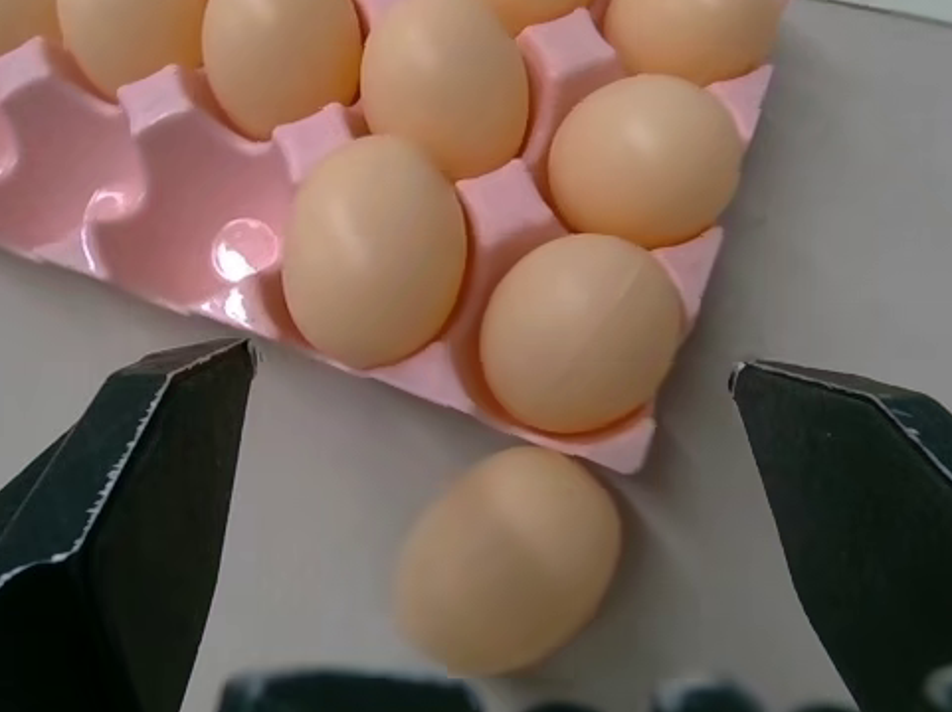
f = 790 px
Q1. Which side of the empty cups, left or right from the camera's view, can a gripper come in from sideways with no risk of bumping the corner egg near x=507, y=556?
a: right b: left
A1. b

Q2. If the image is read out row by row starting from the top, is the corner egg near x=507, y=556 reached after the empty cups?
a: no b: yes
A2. b

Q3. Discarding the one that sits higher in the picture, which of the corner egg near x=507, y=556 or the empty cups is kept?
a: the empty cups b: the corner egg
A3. b

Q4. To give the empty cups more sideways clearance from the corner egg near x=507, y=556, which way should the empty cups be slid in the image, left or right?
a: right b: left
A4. b

